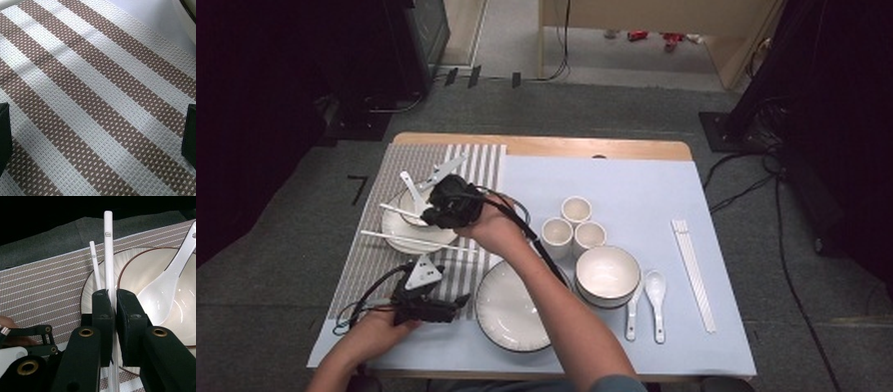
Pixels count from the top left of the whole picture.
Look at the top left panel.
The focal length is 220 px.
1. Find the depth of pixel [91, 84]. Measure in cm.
12 cm
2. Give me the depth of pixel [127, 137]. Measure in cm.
10 cm
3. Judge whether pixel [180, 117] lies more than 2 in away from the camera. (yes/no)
yes
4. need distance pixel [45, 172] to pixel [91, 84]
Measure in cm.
5 cm
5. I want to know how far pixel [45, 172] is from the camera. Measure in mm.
93 mm
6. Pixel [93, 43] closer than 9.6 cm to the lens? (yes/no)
no
